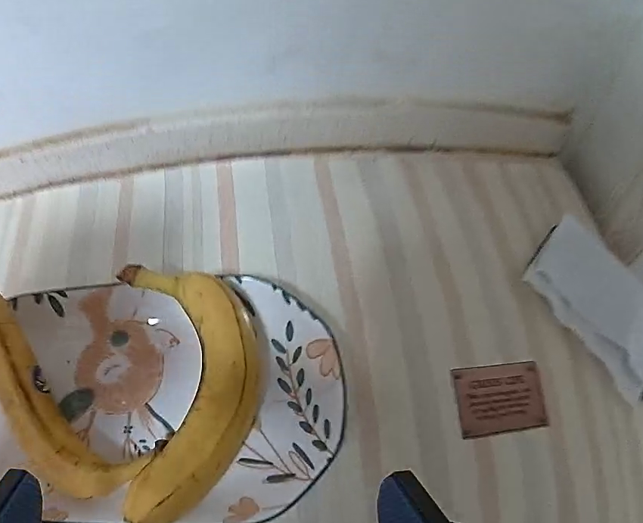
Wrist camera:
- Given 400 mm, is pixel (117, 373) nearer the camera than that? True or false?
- True
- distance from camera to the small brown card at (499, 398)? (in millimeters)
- 304 mm
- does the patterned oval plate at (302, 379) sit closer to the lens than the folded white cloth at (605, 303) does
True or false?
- True
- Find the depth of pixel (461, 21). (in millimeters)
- 330 mm
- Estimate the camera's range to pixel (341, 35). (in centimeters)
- 33.2 cm
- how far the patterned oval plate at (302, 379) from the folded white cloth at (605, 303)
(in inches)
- 10.3 in
